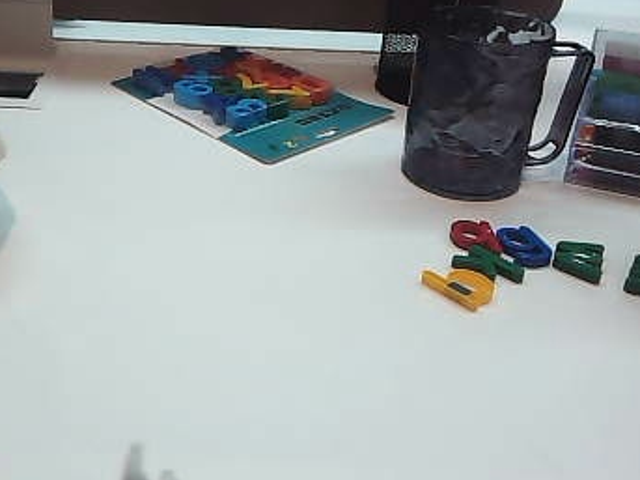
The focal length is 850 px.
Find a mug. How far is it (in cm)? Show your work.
Location: (484, 58)
Edges: (458, 199), (520, 14)
Size in pixels = sqrt((520 - 458)**2 + (199 - 14)**2) = 195 px
Real size ~ 11.5 cm
Depth = focal length * real size / size in pixels = 850 * 11.5 / 195 = 50.1 cm
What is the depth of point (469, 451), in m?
0.325
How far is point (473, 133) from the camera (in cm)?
48.9
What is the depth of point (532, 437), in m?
0.332
